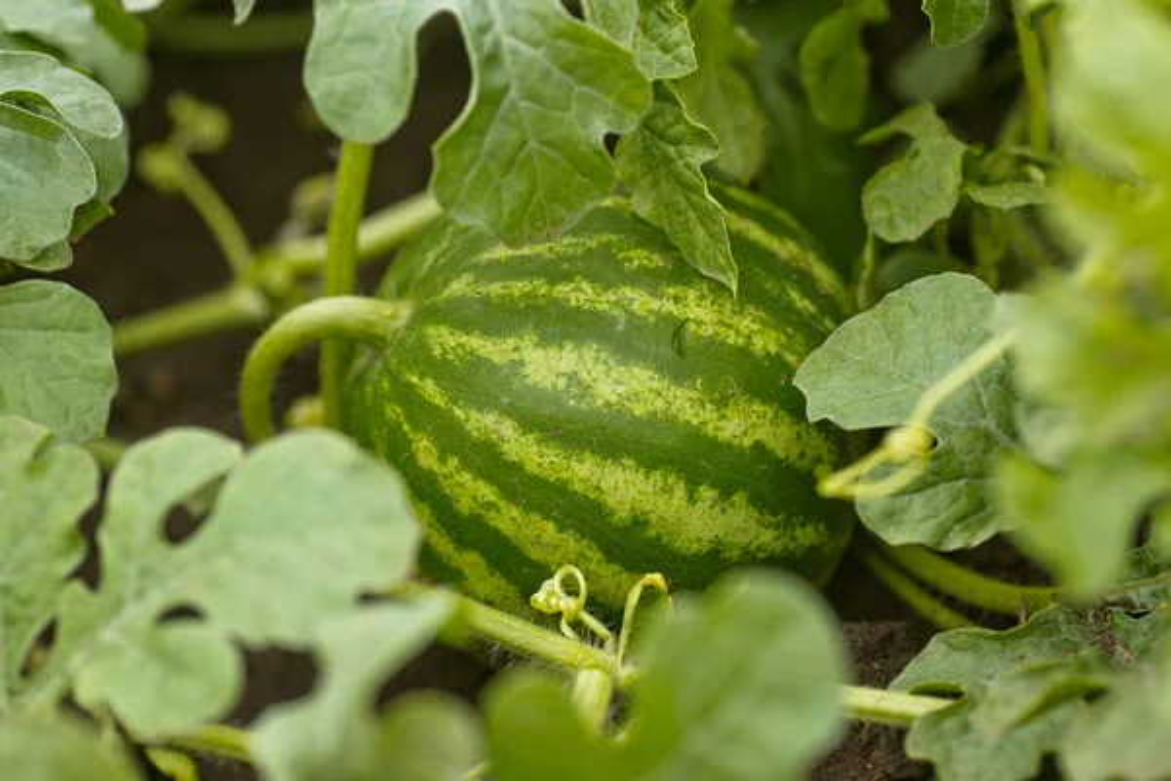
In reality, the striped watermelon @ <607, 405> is 157 millimeters wide.
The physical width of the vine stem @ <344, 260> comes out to 10 millimeters.
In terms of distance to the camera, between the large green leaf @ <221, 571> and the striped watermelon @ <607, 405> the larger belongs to the striped watermelon.
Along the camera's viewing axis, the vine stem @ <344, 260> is 755 millimeters out.
